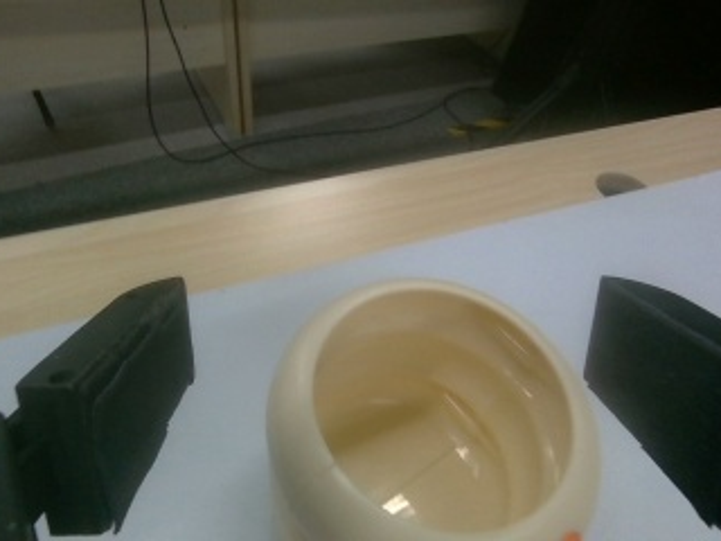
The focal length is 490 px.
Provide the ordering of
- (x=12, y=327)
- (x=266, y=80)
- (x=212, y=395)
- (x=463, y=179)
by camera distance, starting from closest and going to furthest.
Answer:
(x=212, y=395) < (x=12, y=327) < (x=463, y=179) < (x=266, y=80)

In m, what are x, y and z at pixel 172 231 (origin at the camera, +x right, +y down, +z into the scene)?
(-0.132, -0.028, 0.338)

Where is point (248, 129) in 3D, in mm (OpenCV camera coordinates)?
(-345, -434, 1492)

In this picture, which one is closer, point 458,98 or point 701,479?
point 701,479

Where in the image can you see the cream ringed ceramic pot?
[431, 411]

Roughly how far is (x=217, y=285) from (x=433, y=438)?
0.17 metres

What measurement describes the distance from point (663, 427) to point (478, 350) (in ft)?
0.35

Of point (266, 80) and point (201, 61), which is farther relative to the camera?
point (266, 80)

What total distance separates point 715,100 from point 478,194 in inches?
37.82

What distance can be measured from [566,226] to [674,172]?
18.7 centimetres

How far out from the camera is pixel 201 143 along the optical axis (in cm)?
145.4

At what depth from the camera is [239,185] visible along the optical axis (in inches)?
53.40

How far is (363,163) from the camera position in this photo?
1.50 m

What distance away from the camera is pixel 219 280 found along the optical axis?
31.6cm

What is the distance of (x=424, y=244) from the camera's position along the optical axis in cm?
32.7

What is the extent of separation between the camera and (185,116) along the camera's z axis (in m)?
1.53

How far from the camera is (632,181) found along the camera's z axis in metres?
0.45

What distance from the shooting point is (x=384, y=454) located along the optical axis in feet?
0.76
